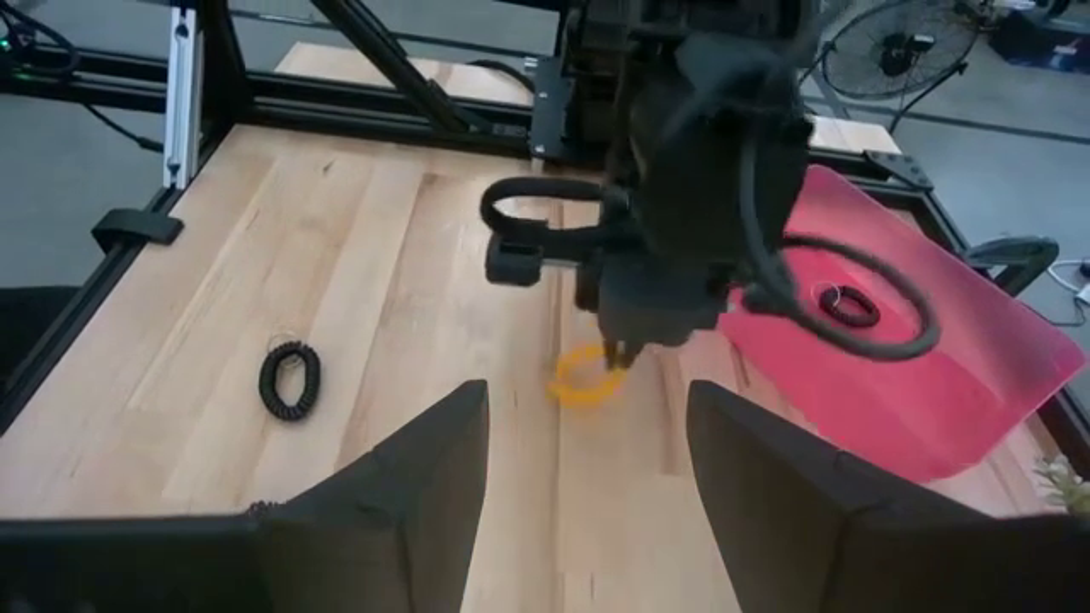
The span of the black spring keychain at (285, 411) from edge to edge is four centimetres.
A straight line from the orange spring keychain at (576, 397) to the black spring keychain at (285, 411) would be nineteen centimetres long.
